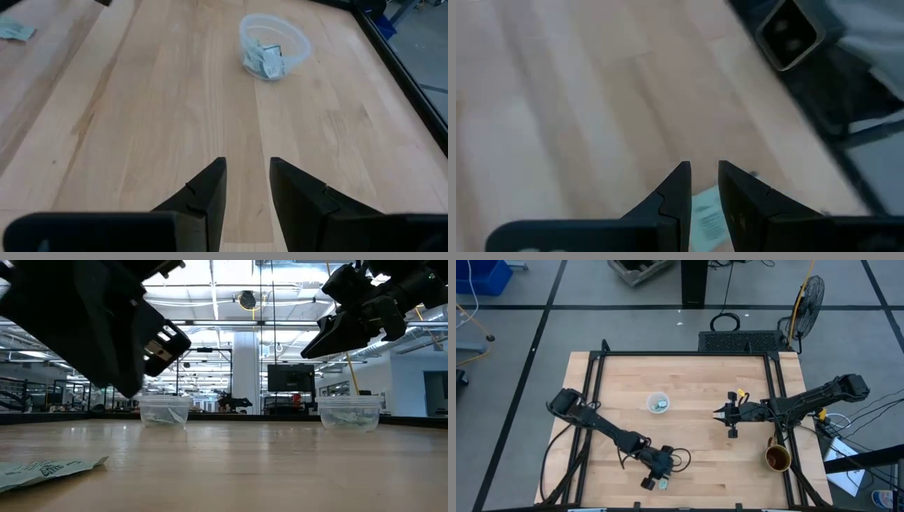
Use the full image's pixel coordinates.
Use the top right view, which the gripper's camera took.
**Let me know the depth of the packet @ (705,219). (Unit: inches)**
About 5.4 in

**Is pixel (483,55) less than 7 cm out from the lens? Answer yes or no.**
No

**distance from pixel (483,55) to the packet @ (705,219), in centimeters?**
About 18.6 cm

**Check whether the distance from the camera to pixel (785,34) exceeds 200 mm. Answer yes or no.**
No

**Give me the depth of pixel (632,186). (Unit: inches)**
About 5.5 in

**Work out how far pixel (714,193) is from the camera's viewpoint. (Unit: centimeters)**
About 14.3 cm

